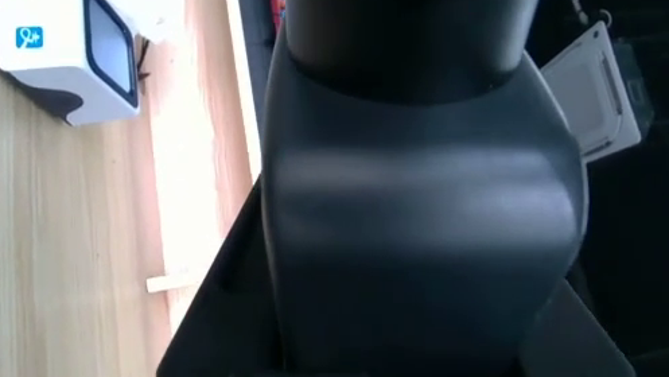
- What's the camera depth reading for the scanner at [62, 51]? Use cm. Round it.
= 33
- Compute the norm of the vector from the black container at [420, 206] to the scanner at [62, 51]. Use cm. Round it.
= 36
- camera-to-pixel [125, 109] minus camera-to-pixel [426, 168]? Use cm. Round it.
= 35
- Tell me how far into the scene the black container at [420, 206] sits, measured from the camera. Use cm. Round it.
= 5
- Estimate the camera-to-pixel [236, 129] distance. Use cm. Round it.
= 77
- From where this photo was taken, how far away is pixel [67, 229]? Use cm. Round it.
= 40
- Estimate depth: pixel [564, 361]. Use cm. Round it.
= 7
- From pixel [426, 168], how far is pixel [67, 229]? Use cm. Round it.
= 42
